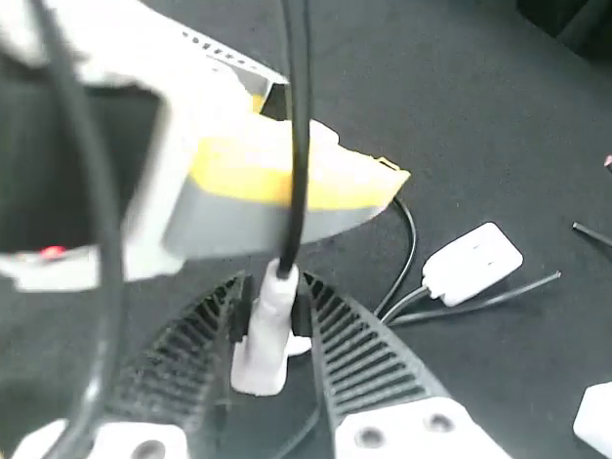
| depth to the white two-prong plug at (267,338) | 119 mm |
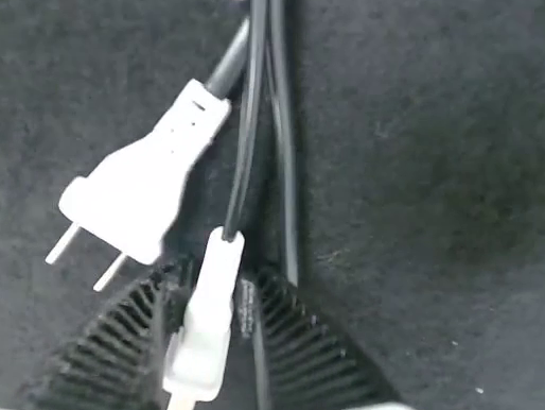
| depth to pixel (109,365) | 91 mm |
